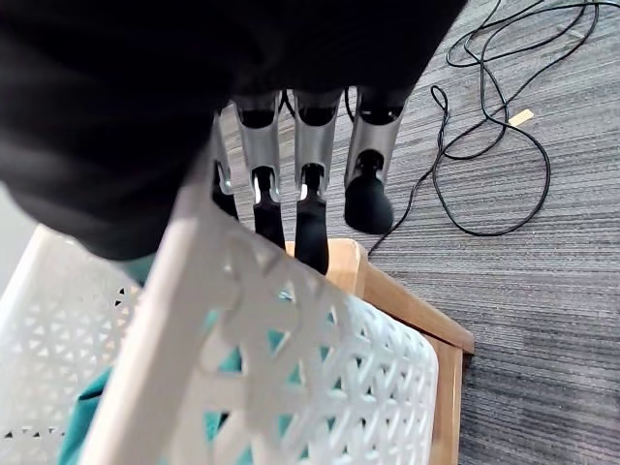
> how far is pixel [50, 92] from pixel [273, 187] in real life
It comes to 10.3 cm.
> If I'm looking through this camera, how far away is pixel [294, 353]?
Pixel [294, 353] sits about 10.8 cm away.
> what depth is pixel [273, 187] at
I'd estimate 14.5 cm.
> Quick one: pixel [127, 211] or pixel [520, 376], which is farther out from the camera?
That's pixel [520, 376].
> how far away is pixel [387, 447] from the camera in this shot
It's 16.9 cm away.
